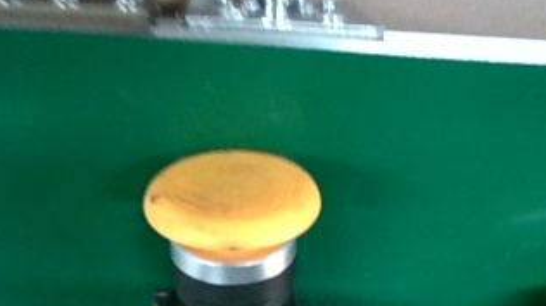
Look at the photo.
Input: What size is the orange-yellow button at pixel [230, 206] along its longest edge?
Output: roughly 4.1 cm
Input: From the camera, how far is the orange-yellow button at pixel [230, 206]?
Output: roughly 15.2 cm
